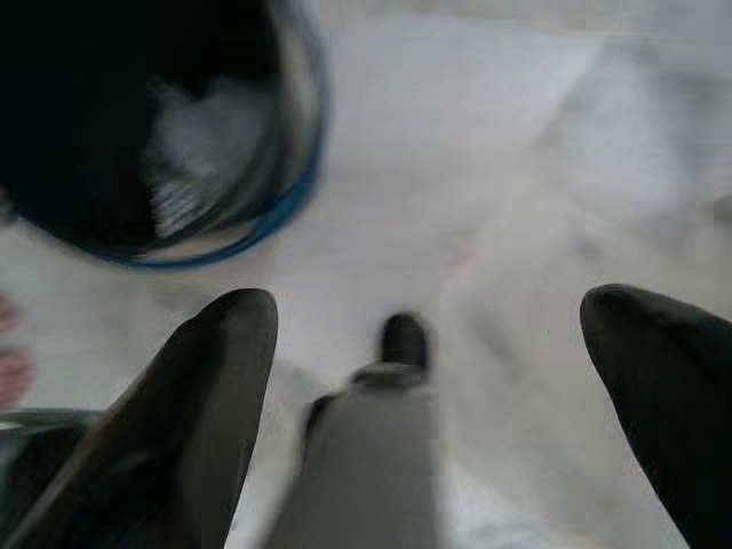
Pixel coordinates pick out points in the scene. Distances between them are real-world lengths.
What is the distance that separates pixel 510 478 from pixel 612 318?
0.61 metres

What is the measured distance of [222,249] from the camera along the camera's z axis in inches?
17.63

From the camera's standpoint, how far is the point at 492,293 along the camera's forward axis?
61.6 centimetres

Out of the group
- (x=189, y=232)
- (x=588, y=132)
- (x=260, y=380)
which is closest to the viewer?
(x=260, y=380)

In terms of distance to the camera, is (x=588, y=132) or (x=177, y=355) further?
(x=588, y=132)

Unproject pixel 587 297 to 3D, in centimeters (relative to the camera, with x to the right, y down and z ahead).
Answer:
(4.8, 0.5, 10.0)

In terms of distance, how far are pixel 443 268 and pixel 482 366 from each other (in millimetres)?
141

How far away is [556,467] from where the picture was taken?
2.011ft

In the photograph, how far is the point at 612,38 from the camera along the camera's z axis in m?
0.59

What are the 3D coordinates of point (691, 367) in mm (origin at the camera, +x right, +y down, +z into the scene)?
(48, 14, 67)

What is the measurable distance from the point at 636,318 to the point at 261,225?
40.1 centimetres

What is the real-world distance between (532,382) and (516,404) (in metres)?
0.04

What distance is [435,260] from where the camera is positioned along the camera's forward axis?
621 mm

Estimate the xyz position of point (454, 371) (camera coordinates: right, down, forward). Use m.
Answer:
(0.122, 0.132, 0.623)

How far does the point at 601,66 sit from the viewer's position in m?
0.59

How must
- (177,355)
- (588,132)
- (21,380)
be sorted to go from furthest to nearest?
(21,380), (588,132), (177,355)

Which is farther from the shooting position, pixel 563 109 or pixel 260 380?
pixel 563 109

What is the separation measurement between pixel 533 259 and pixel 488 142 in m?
0.17

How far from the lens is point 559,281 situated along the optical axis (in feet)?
2.00

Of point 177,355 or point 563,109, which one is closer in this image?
point 177,355

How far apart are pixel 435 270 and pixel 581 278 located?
0.19 metres

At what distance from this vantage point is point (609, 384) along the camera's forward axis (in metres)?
0.09

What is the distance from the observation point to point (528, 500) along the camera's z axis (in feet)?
2.03
